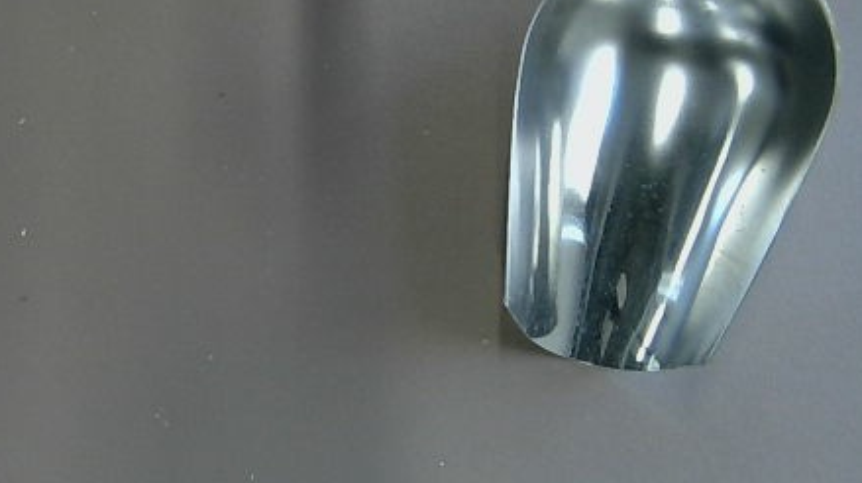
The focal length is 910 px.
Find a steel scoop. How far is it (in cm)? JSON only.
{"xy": [666, 150], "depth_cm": 30.4}
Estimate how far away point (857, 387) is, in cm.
30.6
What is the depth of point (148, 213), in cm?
33.8
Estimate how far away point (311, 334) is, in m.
0.326
